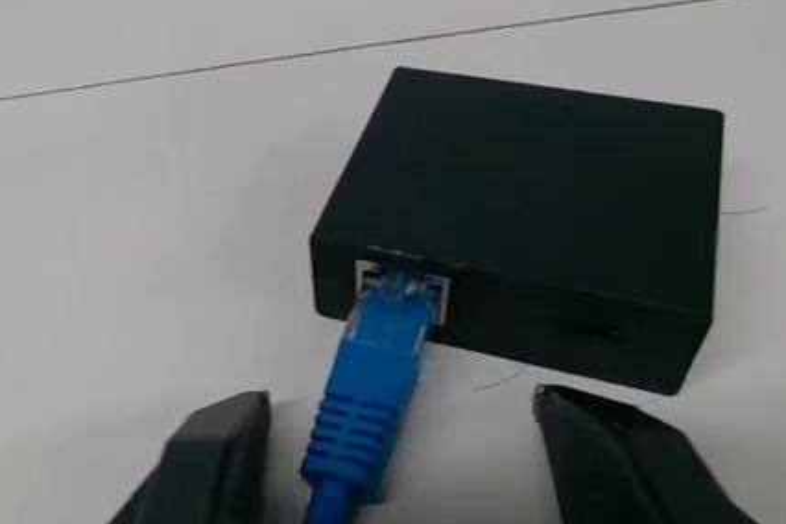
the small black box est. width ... 5 centimetres
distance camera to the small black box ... 10 centimetres
